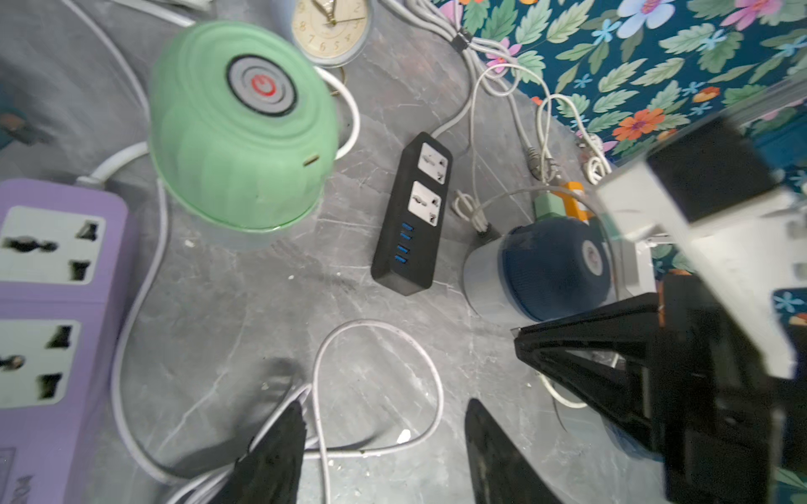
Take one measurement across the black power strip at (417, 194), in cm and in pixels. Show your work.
True span ≈ 16.3 cm
Edges: (398, 292), (429, 134)
Span in the image = √((429 - 398)² + (292 - 134)²) = 161 px
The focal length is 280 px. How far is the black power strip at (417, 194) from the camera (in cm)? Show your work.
Distance from the camera = focal length · true span / span in the image = 280 · 16.3 / 161 = 28.3 cm
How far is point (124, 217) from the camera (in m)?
0.153
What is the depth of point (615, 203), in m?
0.120
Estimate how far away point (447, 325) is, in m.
0.284
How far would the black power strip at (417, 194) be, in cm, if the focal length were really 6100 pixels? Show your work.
Distance from the camera = focal length · true span / span in the image = 6100 · 16.3 / 161 = 617.6 cm
